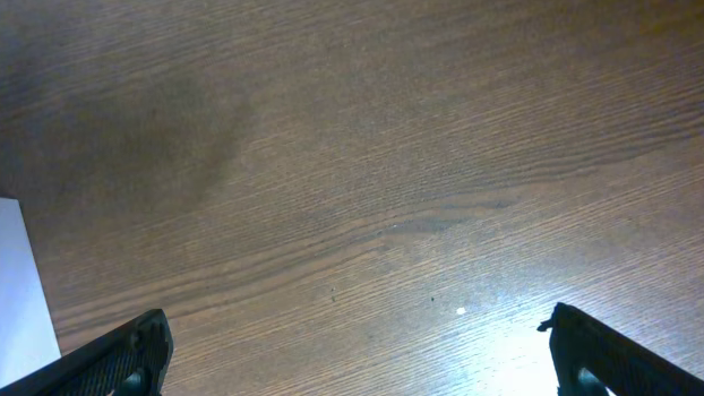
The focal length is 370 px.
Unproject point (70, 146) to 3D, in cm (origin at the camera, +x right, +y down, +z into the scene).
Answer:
(-20.0, -3.7, 25.6)

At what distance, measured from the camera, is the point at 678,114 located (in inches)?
11.46

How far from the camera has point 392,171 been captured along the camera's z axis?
270 mm

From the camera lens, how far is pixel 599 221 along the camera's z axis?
27.7 cm

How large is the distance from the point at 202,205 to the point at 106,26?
6.04 inches

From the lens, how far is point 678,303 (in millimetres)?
275

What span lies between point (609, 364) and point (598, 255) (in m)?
0.25

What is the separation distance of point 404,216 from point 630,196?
17.6 cm

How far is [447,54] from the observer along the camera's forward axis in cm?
28.3

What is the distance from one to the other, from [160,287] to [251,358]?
80 mm

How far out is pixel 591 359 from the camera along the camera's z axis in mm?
73

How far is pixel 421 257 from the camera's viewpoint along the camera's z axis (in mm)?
265

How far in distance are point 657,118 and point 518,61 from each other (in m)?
0.12

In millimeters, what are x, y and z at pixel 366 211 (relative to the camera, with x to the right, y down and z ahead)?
(10, 9, 266)

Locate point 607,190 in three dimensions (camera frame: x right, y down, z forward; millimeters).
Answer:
(194, -6, 280)

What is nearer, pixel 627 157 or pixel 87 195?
pixel 87 195

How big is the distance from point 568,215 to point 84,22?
15.31 inches

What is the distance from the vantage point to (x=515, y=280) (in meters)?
0.27

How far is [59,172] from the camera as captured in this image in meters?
0.25

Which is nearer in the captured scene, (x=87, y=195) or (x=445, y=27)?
(x=87, y=195)

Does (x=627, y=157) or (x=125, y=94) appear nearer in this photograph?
(x=125, y=94)
